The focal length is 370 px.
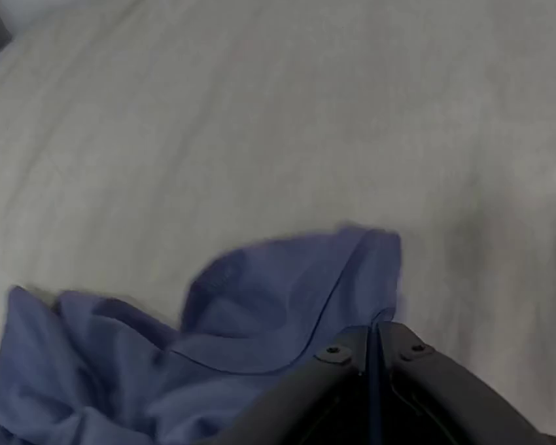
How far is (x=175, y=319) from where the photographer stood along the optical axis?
236 mm

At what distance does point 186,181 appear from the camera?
296mm

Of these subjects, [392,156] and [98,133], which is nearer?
[392,156]

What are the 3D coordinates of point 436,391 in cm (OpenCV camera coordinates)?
(3.1, 3.7, 6.9)

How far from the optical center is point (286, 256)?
0.209 metres

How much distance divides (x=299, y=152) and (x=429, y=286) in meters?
0.134

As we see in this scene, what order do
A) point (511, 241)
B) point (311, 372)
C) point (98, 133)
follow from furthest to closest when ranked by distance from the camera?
point (98, 133) > point (511, 241) > point (311, 372)

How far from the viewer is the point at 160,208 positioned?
0.960 feet

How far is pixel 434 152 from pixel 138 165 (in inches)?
10.06

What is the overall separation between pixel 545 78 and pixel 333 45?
0.197 metres

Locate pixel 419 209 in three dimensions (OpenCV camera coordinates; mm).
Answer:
(84, -7, 212)

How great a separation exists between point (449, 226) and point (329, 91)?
0.156m

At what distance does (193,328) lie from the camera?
216mm

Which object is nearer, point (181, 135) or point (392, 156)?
point (392, 156)

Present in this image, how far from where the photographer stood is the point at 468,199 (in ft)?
0.662

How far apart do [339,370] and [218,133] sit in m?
0.260

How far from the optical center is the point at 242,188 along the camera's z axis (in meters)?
0.271

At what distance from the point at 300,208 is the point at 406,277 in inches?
3.30

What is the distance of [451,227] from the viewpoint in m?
0.199

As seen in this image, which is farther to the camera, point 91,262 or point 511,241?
point 91,262

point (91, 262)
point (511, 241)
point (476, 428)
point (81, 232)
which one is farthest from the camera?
point (81, 232)

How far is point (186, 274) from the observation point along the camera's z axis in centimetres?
25.3

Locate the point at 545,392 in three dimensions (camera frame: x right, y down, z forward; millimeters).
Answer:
(123, 91, 140)
